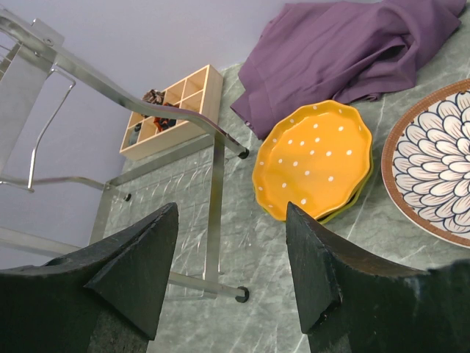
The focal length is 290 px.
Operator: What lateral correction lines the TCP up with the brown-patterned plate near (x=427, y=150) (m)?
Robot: Right 0.232 metres.
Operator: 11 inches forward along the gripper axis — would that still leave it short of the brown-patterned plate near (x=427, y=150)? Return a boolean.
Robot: False
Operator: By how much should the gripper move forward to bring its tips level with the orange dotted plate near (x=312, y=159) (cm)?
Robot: About 21.6 centimetres.
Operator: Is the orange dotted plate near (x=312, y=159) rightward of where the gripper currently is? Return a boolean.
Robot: True
